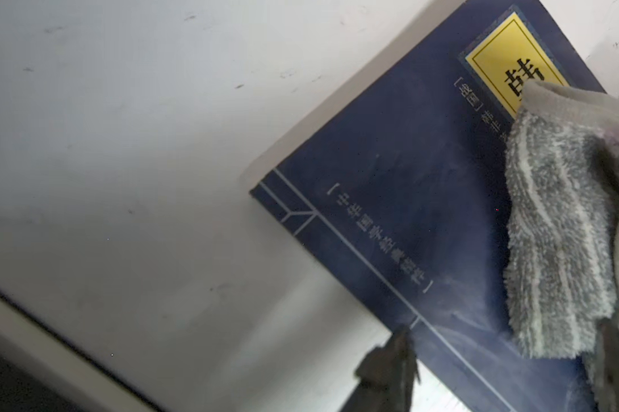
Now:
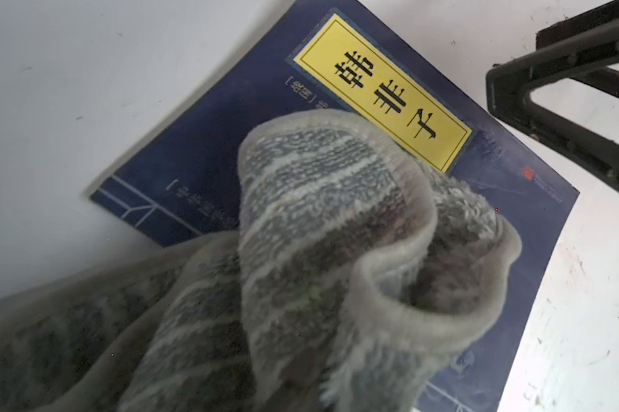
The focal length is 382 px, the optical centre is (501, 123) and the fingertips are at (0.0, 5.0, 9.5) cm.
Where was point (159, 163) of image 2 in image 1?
[322, 161]
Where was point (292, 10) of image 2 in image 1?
[471, 0]
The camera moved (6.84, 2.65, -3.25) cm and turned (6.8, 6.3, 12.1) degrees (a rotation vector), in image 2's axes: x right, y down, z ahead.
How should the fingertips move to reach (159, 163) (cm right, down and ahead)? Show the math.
Match in image 1: (322, 161)
Lens distortion: small
Corrected for the turn = (322, 161) rotated by (-6.8, -6.3, -12.1) degrees = (281, 256)
Shift in x = 281 − 159 = 122 px
Pixels from centre = 281 − 501 = -220 px
Depth = (focal length × move right − pixels from centre × move ahead) ÷ shift = (382 × 6.84 − (-220) × (-3.25)) ÷ 122 = (2612.88 − 715) ÷ 122 = 1897.88 ÷ 122 = 15.6 cm
Right of the camera = (x − centre x) × depth ÷ focal length = (159 − 501) × 15.6 ÷ 382 = -14.0 cm
Down from the camera = (y − centre y) × depth ÷ focal length = (163 − 123) × 15.6 ÷ 382 = 1.6 cm
From the fingertips = (right, down, depth) − fingertips = (-14.0, 1.6, 15.6) − (0.0, 5.0, 9.5) = (-14.0, -3.4, 6.1) cm
Between the fingers? no
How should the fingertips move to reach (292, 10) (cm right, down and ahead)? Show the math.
Match in image 1: (471, 0)
Lens distortion: small
Corrected for the turn = (471, 0) rotated by (-6.8, -6.3, -12.1) degrees = (410, 60)
Shift in x = 410 − 292 = 118 px
Pixels from centre = 410 − 501 = -91 px
Depth = (focal length × move right − pixels from centre × move ahead) ÷ shift = (382 × 6.84 − (-91) × (-3.25)) ÷ 118 = (2612.88 − 295.75) ÷ 118 = 2317.13 ÷ 118 = 19.6 cm
Right of the camera ≈ -10.7 cm
Down from the camera ≈ -5.4 cm
From the fingertips = (right, down, depth) − fingertips = (-10.7, -5.4, 19.6) − (0.0, 5.0, 9.5) = (-10.7, -10.4, 10.1) cm
Between the fingers? no
